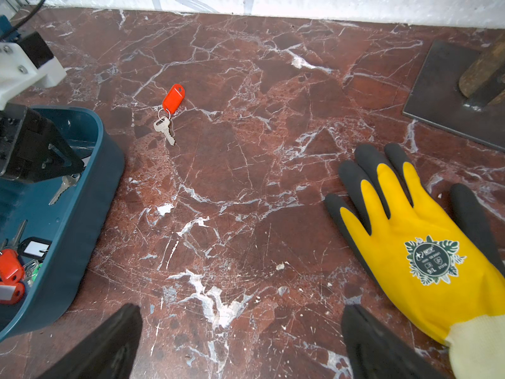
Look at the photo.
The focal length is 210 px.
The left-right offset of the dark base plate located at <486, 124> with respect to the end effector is 30.3 cm to the right.
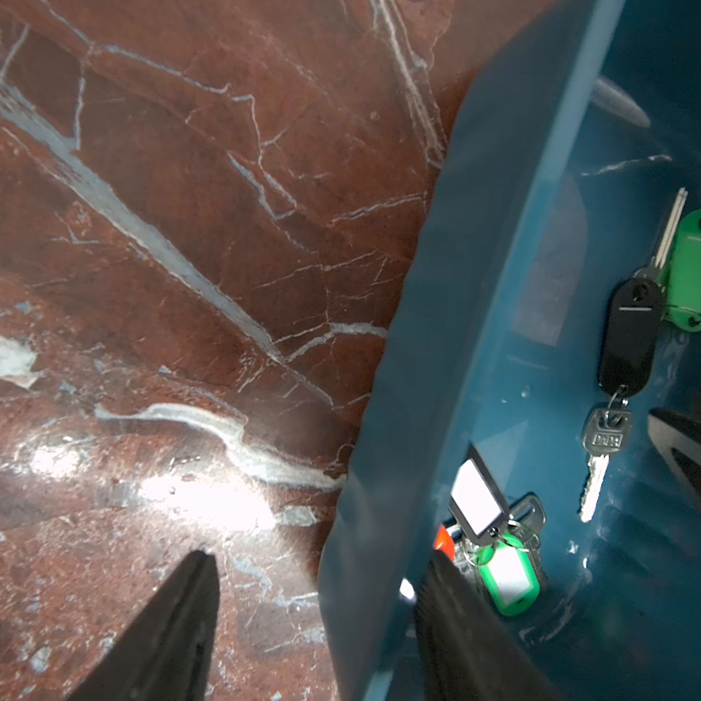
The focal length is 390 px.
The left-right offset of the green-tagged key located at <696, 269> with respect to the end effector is 16.1 cm to the right.
